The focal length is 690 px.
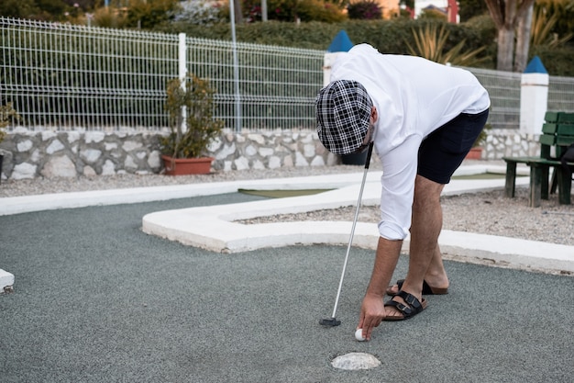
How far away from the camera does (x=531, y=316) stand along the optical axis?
11.7 feet

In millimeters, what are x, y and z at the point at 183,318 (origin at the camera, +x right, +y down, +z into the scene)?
(-526, 645, 3518)

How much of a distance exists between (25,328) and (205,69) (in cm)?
772

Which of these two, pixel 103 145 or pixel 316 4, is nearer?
pixel 103 145

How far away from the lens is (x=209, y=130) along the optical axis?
33.3ft

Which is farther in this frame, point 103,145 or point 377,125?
point 103,145

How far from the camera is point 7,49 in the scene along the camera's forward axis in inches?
347

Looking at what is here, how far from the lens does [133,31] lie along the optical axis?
10008 mm

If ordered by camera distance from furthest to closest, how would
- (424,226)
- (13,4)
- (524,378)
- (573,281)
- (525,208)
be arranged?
1. (13,4)
2. (525,208)
3. (573,281)
4. (424,226)
5. (524,378)

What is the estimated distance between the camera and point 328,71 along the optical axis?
11898mm

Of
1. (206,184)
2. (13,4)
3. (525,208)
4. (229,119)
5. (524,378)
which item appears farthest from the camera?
(13,4)

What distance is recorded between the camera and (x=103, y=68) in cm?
964

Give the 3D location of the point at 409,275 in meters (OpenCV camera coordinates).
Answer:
(0.65, 0.44, 3.64)

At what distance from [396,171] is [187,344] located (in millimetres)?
1220

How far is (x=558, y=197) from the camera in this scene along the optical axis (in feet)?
24.7

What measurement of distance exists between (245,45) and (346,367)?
28.1ft

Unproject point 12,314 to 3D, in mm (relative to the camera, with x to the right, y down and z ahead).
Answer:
(-1420, 635, 3566)

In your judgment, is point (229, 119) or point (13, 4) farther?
point (13, 4)

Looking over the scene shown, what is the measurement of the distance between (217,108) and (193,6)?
1075 centimetres

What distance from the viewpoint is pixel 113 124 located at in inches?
389

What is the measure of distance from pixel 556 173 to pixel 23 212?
5844 millimetres

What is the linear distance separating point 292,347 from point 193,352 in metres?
0.44

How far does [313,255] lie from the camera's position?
16.3 ft
